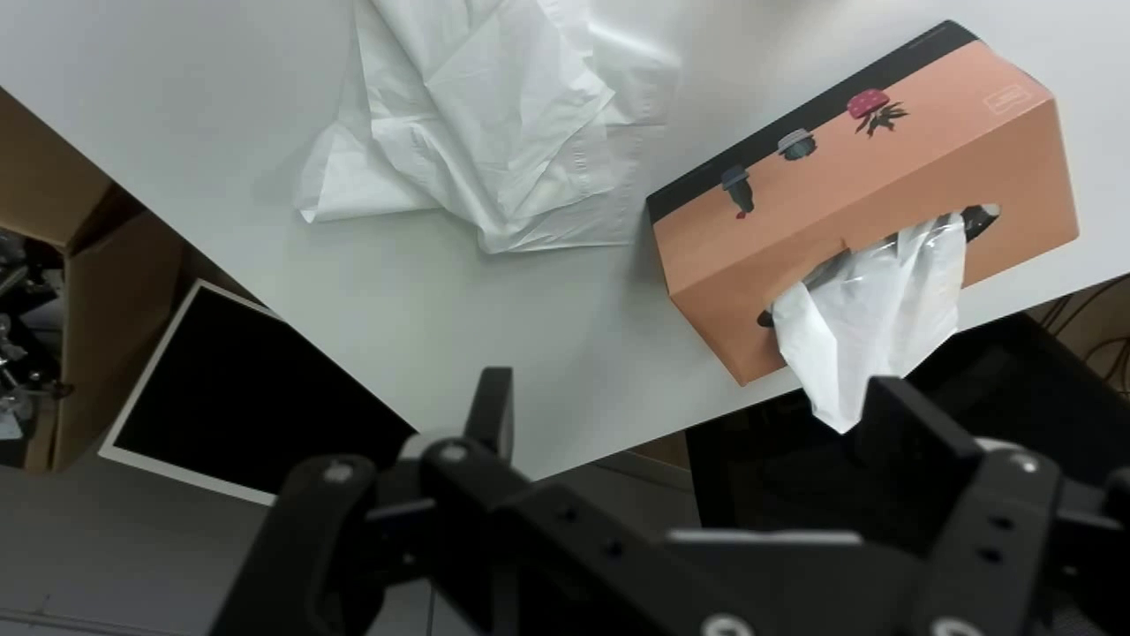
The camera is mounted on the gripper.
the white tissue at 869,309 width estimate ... 5.2in
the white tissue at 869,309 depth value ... 16.4in
